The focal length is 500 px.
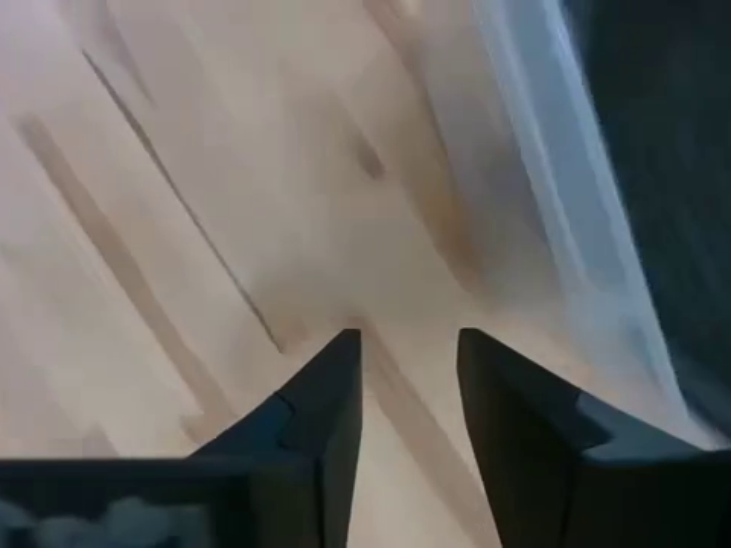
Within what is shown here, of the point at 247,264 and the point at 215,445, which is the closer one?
the point at 215,445

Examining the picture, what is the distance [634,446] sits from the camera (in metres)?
0.06

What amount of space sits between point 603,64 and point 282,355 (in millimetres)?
203

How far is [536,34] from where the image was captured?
228mm

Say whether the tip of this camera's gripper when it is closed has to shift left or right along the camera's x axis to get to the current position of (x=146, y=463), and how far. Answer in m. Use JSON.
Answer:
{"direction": "left", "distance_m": 0.028}

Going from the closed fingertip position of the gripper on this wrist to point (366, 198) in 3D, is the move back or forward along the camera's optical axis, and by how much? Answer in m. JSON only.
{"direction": "forward", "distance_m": 0.122}

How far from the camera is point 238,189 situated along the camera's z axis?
0.23 m

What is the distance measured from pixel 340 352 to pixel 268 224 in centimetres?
14.5

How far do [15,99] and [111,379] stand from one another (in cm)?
13.3

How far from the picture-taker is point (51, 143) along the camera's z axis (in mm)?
223

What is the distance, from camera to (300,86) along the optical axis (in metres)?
0.23

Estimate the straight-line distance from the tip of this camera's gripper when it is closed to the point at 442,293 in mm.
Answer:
128

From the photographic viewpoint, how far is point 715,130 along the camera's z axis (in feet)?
0.76

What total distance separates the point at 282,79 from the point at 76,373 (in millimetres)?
164

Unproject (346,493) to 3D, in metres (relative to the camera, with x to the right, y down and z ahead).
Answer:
(-0.003, 0.036, 0.082)

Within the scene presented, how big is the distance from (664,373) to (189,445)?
231 millimetres

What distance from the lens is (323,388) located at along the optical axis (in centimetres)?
7.7

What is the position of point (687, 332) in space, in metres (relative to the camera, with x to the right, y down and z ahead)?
(0.157, 0.029, 0.237)

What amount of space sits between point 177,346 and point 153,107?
0.359 ft

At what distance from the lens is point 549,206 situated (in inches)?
9.18

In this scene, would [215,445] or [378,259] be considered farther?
[378,259]

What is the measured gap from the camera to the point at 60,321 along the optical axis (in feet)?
0.74

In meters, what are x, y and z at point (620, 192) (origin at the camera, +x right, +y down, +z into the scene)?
(0.122, -0.039, 0.233)

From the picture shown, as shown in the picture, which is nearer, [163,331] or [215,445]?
[215,445]

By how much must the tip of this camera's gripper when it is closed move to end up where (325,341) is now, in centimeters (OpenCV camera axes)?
(-3.1, 1.3, 12.4)
